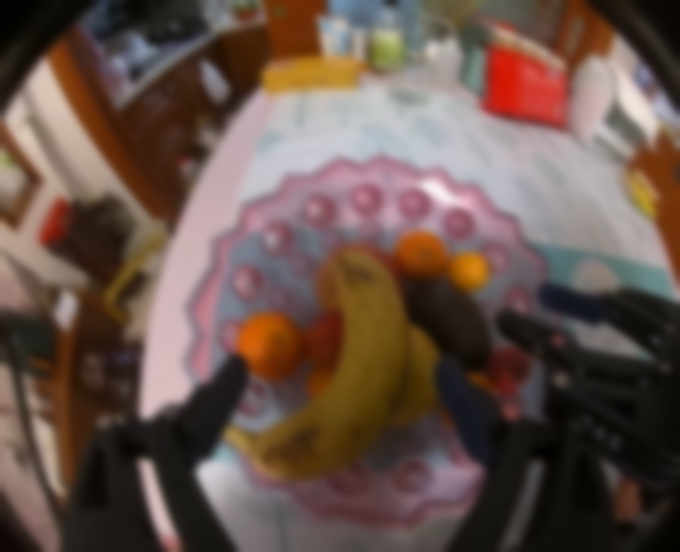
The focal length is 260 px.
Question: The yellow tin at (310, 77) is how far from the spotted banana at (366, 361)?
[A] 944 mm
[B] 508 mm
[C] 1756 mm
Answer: [B]

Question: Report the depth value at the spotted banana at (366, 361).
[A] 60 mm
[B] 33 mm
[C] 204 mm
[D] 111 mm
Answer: [D]

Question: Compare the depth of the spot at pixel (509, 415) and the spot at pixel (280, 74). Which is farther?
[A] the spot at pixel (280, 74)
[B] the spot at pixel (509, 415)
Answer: [A]

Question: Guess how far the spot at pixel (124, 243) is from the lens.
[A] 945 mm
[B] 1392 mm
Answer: [A]

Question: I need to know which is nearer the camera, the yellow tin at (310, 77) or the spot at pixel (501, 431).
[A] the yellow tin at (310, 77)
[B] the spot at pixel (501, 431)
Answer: [B]

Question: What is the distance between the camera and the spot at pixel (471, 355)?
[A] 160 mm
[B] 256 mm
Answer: [A]

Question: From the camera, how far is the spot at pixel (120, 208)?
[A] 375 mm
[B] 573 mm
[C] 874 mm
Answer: [C]

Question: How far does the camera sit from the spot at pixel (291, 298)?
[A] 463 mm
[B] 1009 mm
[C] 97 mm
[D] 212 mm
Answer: [D]

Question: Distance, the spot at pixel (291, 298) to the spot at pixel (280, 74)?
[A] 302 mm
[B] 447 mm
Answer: [B]

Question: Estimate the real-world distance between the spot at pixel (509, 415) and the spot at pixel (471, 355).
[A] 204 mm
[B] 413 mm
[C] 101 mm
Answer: [C]

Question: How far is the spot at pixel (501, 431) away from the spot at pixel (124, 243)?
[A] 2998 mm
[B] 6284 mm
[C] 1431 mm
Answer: [C]

